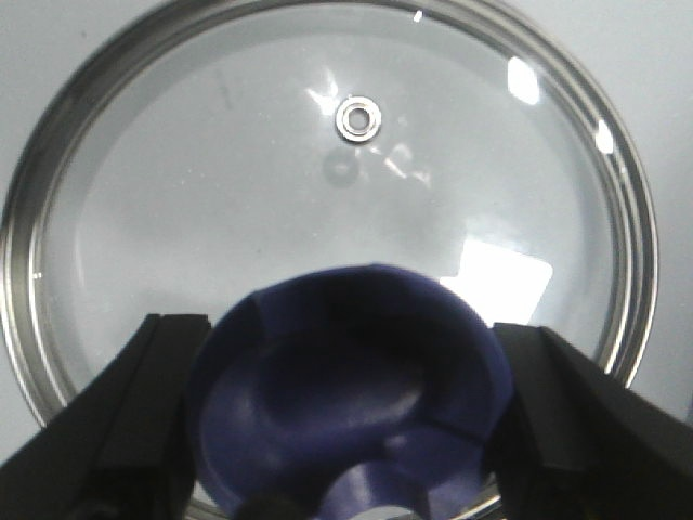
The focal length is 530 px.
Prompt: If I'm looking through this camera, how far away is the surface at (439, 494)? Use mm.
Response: That's 84 millimeters.

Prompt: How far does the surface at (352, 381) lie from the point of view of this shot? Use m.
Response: Roughly 0.086 meters.

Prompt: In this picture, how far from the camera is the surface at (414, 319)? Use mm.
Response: The surface at (414, 319) sits about 84 millimeters away.

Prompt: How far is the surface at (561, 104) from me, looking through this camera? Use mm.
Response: 149 millimeters from the camera.

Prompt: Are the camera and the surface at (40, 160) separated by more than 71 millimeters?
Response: yes

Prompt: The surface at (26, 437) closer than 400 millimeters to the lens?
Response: yes

